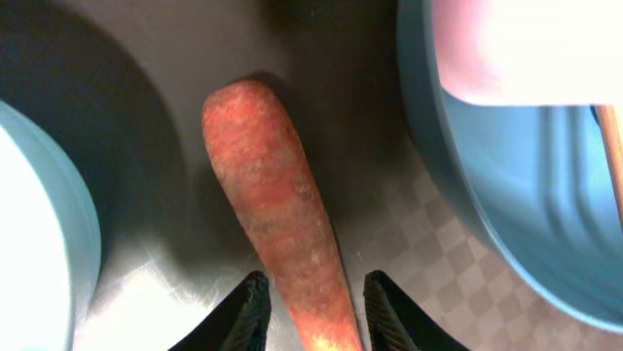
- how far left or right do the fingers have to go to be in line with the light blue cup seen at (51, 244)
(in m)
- left by 0.050 m
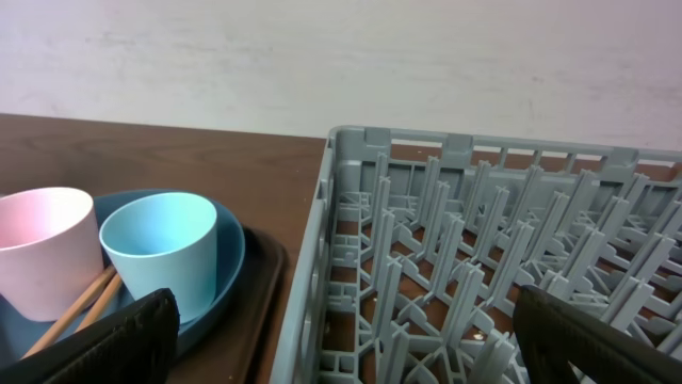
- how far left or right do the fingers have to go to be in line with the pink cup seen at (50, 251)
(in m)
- left by 0.191 m
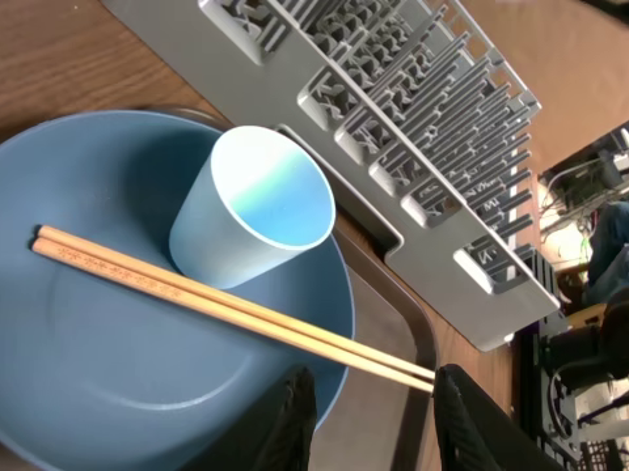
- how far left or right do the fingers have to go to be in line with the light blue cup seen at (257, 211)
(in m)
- left by 0.074 m
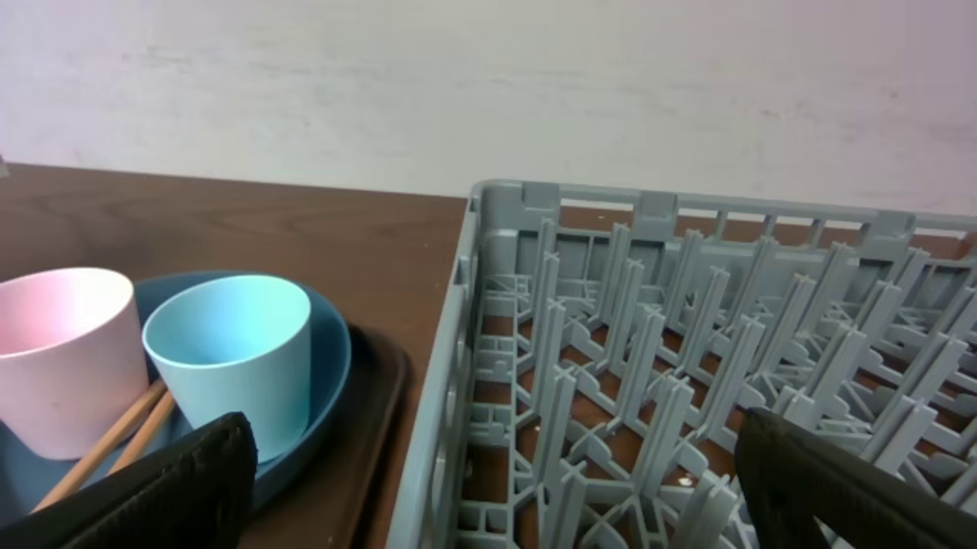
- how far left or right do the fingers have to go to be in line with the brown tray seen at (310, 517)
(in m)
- left by 0.087 m
